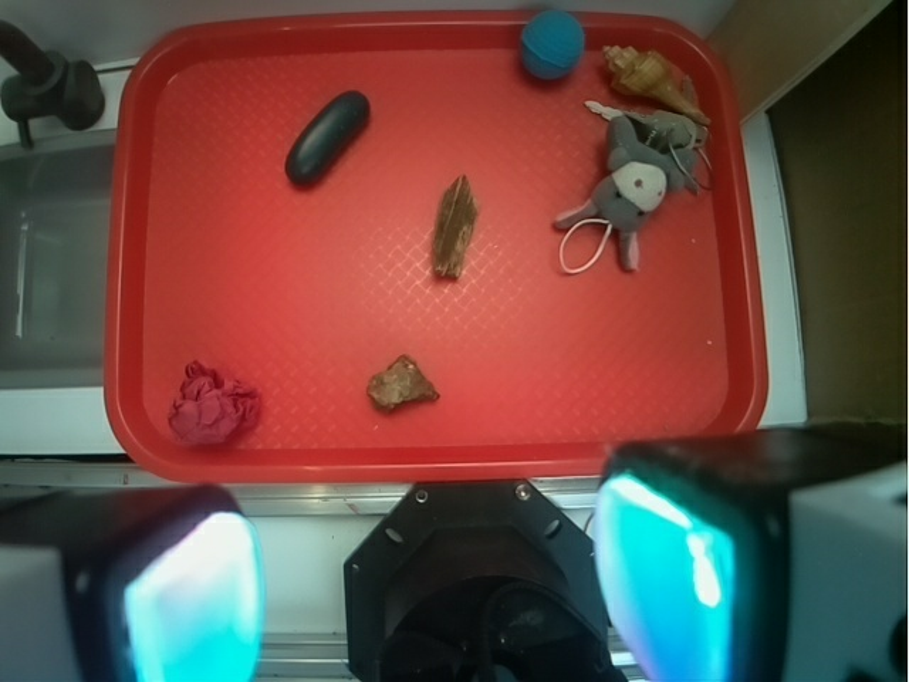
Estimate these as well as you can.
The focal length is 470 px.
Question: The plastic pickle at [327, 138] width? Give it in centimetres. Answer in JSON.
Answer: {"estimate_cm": 2.6}

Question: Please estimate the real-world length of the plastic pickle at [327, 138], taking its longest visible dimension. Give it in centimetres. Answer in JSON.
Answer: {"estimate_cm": 7.3}

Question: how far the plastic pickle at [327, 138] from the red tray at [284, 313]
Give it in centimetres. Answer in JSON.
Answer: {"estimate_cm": 11.2}

